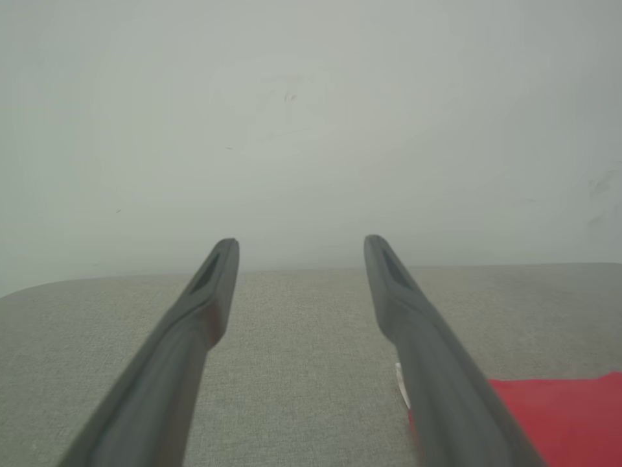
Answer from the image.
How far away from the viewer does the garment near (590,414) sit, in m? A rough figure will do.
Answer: Depth: 0.25 m.
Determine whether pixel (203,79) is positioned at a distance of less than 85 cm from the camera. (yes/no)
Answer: Yes
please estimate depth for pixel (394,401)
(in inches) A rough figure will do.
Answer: 11 in from the camera.
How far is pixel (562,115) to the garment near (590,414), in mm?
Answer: Looks like 622 mm.
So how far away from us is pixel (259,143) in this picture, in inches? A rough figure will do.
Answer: It's roughly 23 in from the lens.
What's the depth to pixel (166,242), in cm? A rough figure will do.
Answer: Looks like 63 cm.
